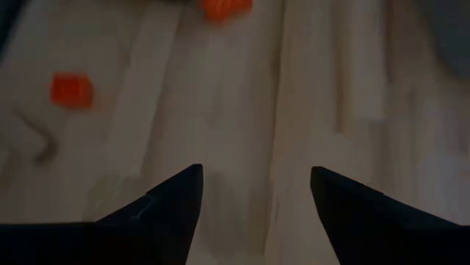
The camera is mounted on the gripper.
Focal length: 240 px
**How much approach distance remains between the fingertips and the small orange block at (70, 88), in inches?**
6.4

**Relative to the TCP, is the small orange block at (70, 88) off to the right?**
No

